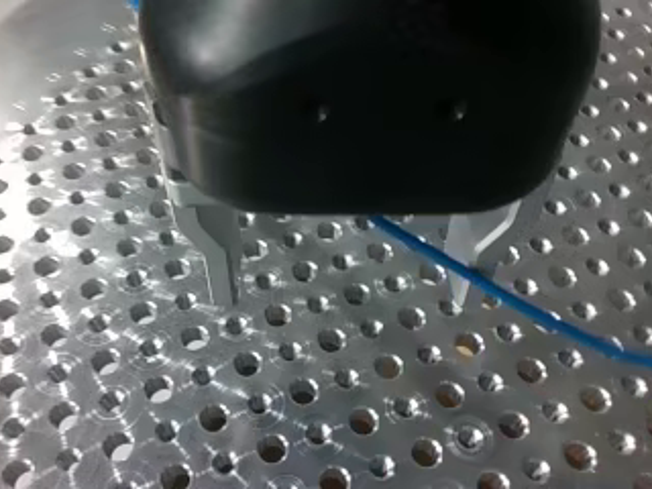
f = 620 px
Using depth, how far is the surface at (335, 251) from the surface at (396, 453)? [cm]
7.4 centimeters.

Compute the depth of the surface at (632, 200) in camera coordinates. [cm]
24.3 centimeters.

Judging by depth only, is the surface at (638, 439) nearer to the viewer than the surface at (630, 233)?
Yes.

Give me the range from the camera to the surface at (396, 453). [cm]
18.1 centimeters.

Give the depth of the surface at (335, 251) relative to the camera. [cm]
22.2 centimeters.

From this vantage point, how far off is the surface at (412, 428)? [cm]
18.5 centimeters.

